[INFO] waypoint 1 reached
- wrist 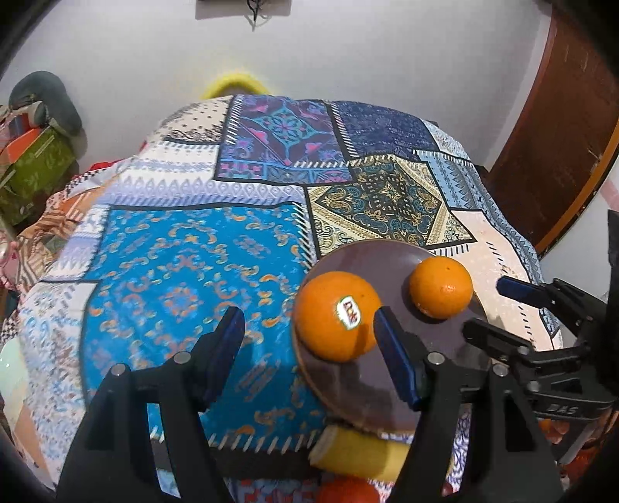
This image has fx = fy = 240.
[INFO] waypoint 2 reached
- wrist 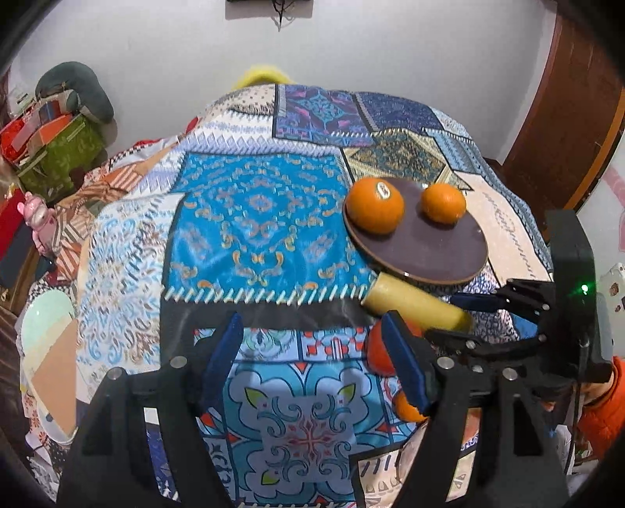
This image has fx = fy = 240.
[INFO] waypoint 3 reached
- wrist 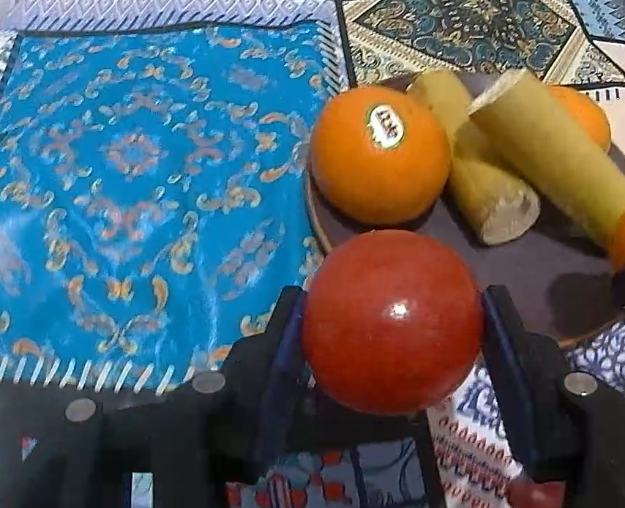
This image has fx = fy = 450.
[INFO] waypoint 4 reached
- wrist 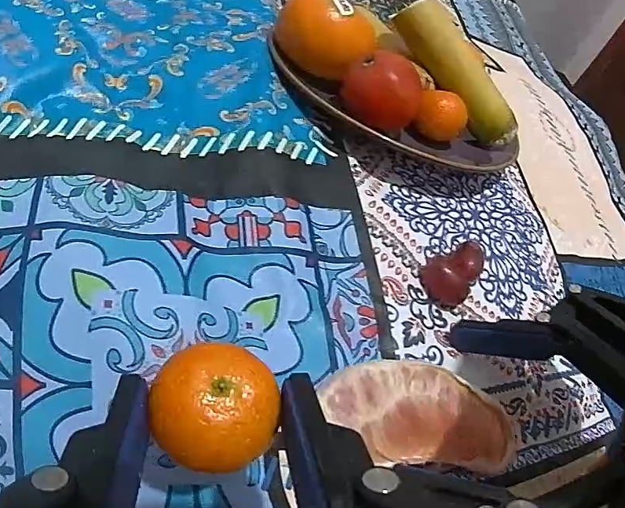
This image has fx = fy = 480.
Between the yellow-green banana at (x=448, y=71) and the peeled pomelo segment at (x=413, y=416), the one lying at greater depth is the yellow-green banana.
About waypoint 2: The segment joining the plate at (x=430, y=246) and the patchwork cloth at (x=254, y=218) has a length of 0.207 m.
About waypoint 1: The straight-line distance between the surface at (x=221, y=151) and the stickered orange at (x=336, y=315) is 0.280 m.
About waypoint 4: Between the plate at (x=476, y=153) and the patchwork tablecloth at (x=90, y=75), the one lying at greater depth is the plate.
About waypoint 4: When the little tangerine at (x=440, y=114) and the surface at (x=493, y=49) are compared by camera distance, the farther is the surface at (x=493, y=49).
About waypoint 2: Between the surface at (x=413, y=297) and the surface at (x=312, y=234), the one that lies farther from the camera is the surface at (x=312, y=234).
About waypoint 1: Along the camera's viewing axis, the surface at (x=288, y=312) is 0.188 m out.
